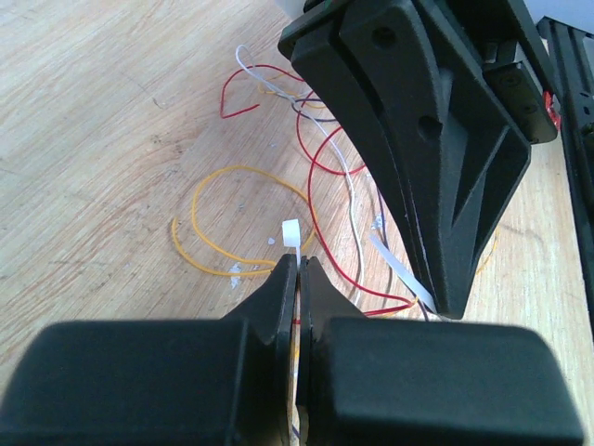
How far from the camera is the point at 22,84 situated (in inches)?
11.37

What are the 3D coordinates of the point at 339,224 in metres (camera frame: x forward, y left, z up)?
(0.270, -0.031, 0.000)

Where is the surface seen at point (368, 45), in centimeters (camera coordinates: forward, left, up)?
(11.0, -2.2, 5.5)

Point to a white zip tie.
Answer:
(290, 231)

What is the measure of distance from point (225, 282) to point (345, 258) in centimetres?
8.4

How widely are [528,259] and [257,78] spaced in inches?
11.27

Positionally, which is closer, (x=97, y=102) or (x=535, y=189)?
(x=97, y=102)

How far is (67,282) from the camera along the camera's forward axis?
209 millimetres

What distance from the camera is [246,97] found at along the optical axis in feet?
1.086

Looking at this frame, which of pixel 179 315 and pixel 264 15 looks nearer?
pixel 179 315

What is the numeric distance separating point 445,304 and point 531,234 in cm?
21.1

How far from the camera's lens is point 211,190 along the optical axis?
26.6 cm

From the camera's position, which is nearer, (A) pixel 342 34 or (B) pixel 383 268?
(A) pixel 342 34

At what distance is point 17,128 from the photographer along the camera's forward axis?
0.264 meters

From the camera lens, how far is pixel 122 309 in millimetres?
207

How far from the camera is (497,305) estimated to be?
257 millimetres

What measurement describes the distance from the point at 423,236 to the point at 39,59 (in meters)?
0.350

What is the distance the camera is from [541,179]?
34.6 cm
